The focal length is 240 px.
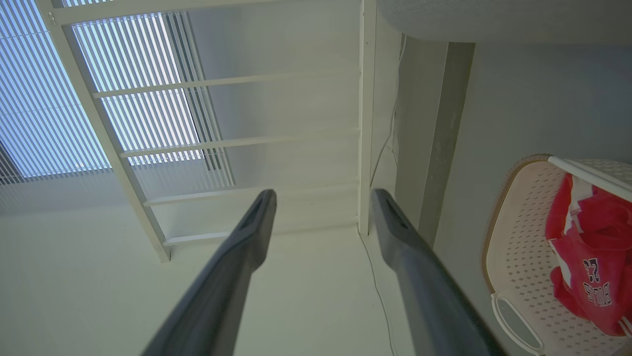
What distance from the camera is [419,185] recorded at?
2.740 ft

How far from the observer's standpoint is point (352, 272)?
1010 millimetres

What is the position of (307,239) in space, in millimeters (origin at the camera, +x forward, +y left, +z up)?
(1046, 41, -274)

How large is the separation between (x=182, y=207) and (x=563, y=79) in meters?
1.307

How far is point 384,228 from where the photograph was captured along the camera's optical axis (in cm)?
8.6

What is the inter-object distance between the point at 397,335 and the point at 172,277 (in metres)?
0.964

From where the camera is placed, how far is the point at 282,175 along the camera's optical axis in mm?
1128

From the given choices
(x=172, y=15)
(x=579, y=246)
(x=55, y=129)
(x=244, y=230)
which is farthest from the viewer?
(x=55, y=129)

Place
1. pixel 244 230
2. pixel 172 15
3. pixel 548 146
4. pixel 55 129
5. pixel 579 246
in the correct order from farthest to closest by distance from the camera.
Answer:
pixel 55 129 > pixel 172 15 > pixel 548 146 > pixel 579 246 > pixel 244 230

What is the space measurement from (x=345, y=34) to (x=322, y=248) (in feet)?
2.826

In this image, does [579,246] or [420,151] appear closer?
[579,246]

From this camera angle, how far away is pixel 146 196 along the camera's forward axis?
0.995m

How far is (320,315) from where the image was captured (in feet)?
3.146

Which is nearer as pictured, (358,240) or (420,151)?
(420,151)

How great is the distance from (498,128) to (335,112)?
622 millimetres

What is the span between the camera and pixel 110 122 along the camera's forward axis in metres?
0.819

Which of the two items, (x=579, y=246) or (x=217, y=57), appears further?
(x=217, y=57)

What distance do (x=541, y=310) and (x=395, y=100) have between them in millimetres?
806

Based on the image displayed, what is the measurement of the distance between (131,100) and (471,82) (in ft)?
3.475

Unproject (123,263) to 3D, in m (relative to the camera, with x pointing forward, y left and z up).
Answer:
(1.030, 0.859, -0.389)

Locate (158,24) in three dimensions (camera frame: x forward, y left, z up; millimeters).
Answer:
(729, 498, 475)

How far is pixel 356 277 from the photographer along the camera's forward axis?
1.005 m

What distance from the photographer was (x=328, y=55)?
0.932m
